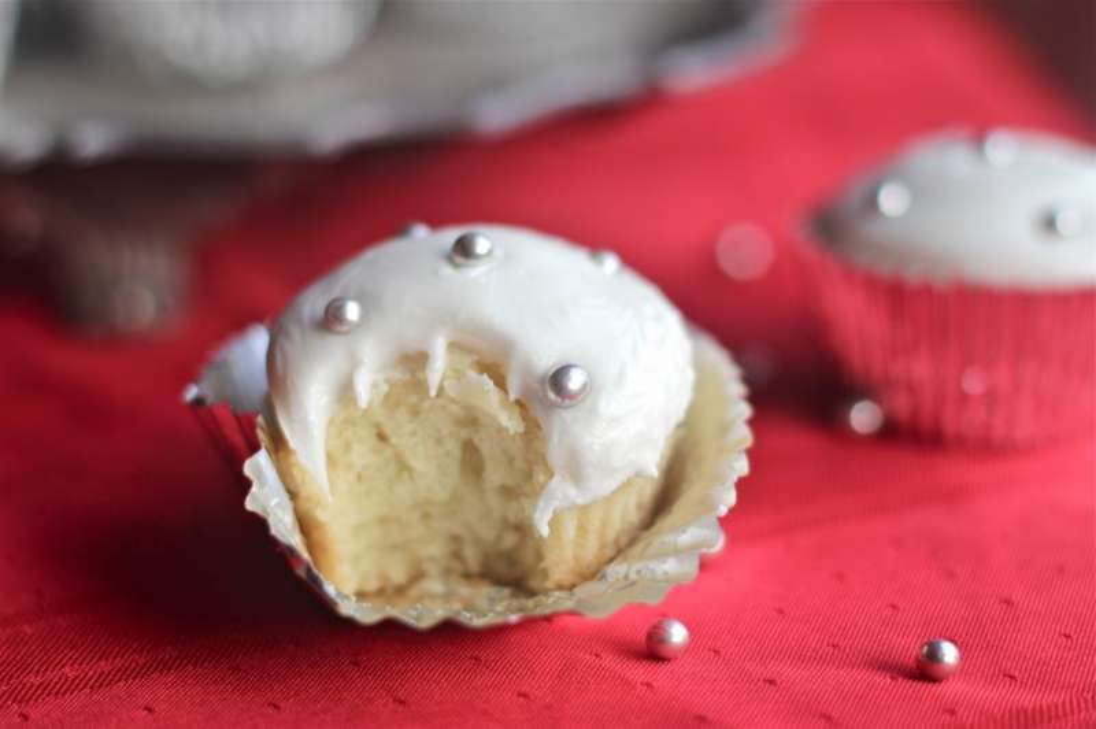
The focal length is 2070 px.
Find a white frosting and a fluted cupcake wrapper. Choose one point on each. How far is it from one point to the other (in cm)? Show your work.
White frosting: at (510, 335), depth ≈ 30.8 cm
Fluted cupcake wrapper: at (500, 604), depth ≈ 31.2 cm
Difference in the image plane ≈ 4.1 cm
Depth difference = 31.2 − 30.8 = 0.4 cm
Total distance = √(difference in the image plane² + depth difference²) = √(4.1² + 0.4²) = 4.1 cm
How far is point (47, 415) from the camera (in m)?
0.40
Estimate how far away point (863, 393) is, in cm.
39.9
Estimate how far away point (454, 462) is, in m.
0.32
